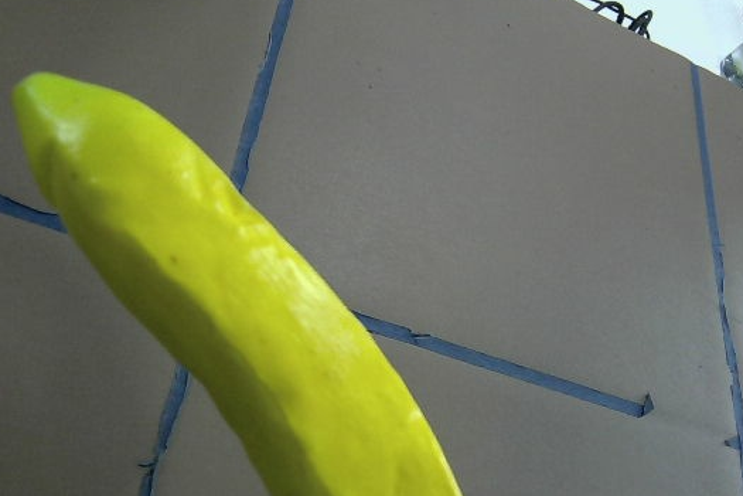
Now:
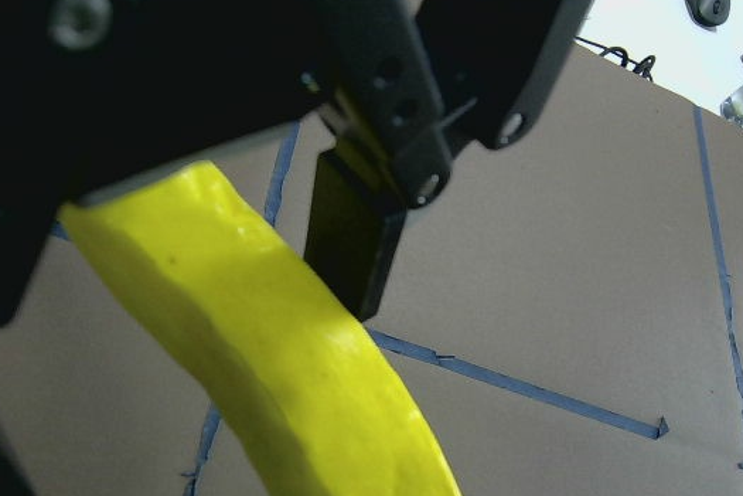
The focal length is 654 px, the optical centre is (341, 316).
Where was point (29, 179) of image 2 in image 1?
moved
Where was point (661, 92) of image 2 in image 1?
[656, 50]
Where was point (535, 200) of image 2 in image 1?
[520, 167]
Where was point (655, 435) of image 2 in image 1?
[640, 413]
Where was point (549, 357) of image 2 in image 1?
[531, 334]
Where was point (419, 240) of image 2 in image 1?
[396, 211]
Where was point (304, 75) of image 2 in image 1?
moved
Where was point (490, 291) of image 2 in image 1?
[470, 265]
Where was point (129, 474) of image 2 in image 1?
[82, 465]
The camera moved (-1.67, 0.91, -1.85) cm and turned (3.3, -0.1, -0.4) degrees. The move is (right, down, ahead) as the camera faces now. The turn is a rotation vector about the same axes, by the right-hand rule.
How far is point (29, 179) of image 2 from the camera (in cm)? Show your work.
Same point in image 1: it moved, so can't triangulate
Estimated depth ≈ 8.0 cm
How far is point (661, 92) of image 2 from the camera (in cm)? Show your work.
Same point in image 1: (656, 50)
Lens distortion: small
Without the rotation = (656, 50) rotated by (-3.3, 0.1, 0.4) degrees = (652, 95)
Shift in x = 652 − 661 = -9 px, too small to triangulate
Estimated depth ≈ 66.8 cm
